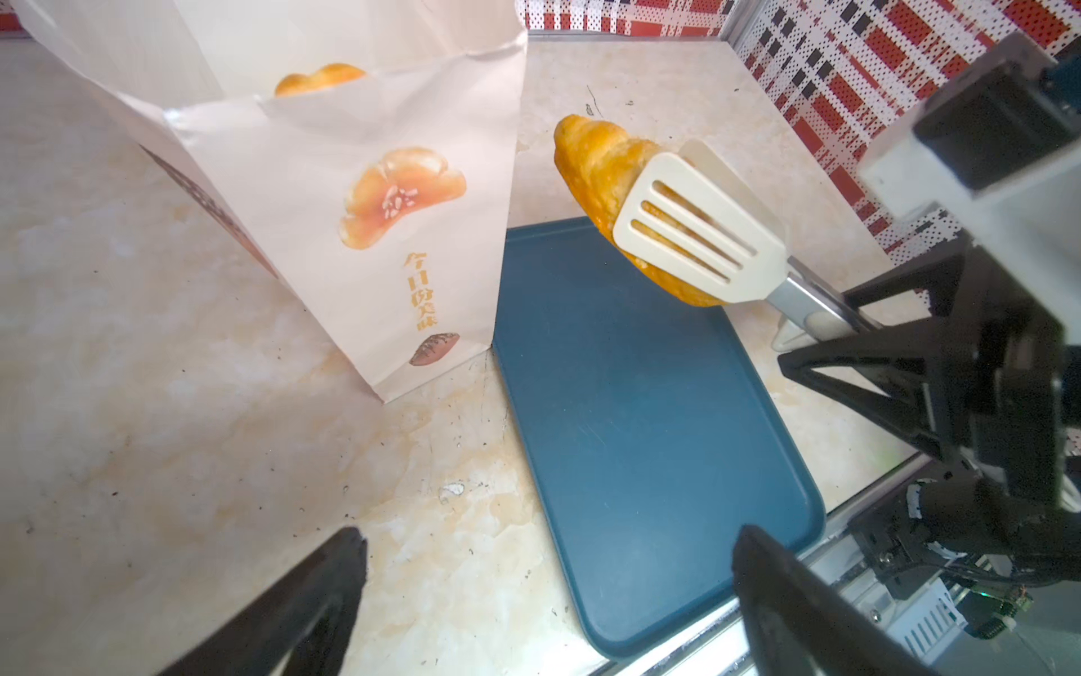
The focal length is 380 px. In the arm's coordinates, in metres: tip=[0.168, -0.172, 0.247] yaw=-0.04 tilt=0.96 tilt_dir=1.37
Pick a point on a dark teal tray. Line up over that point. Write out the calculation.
Dark teal tray: at (662, 452)
Going straight down, the gripper lands at: (478, 546)
Gap right in the image: about 0.168 m
Gap up in the image: about 0.074 m
Image right, in the arm's axes = (cos(yaw), sin(yaw)) = (cos(-0.04), sin(-0.04)) = (0.999, -0.040)
Image up, in the arm's axes = (-sin(yaw), cos(yaw)) = (0.040, 0.999)
Move = gap right * image right + gap up * image up = 0.168 * (0.999, -0.040) + 0.074 * (0.040, 0.999) = (0.171, 0.067) m
New position = tip + move = (0.168, -0.172) + (0.171, 0.067) = (0.339, -0.105) m
Length of the move = sqrt(0.171^2 + 0.067^2) = 0.184 m
Lined up before moving (within 0.02 m)? 0.184 >= 0.02, so no
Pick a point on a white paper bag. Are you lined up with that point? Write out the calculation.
White paper bag: at (354, 179)
Going straight down, the gripper lands at: (478, 546)
Gap right in the image: about -0.070 m
Gap up in the image: about 0.113 m
Image right, in the arm's axes = (cos(yaw), sin(yaw)) = (cos(-0.04), sin(-0.04)) = (0.999, -0.040)
Image up, in the arm's axes = (-sin(yaw), cos(yaw)) = (0.040, 0.999)
Move = gap right * image right + gap up * image up = -0.070 * (0.999, -0.040) + 0.113 * (0.040, 0.999) = (-0.065, 0.116) m
New position = tip + move = (0.168, -0.172) + (-0.065, 0.116) = (0.103, -0.056) m
Length of the move = sqrt((-0.065)^2 + 0.116^2) = 0.133 m
Lined up (within 0.02 m)? 0.133 >= 0.02, so no
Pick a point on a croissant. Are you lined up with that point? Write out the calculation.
Croissant: at (602, 158)
Going straight down, the gripper lands at: (478, 546)
Gap right in the image: about 0.040 m
Gap up in the image: about 0.179 m
Image right, in the arm's axes = (cos(yaw), sin(yaw)) = (cos(-0.04), sin(-0.04)) = (0.999, -0.040)
Image up, in the arm's axes = (-sin(yaw), cos(yaw)) = (0.040, 0.999)
Move = gap right * image right + gap up * image up = 0.040 * (0.999, -0.040) + 0.179 * (0.040, 0.999) = (0.047, 0.177) m
New position = tip + move = (0.168, -0.172) + (0.047, 0.177) = (0.215, 0.005) m
Length of the move = sqrt(0.047^2 + 0.177^2) = 0.183 m
Lined up (within 0.02 m)? 0.183 >= 0.02, so no
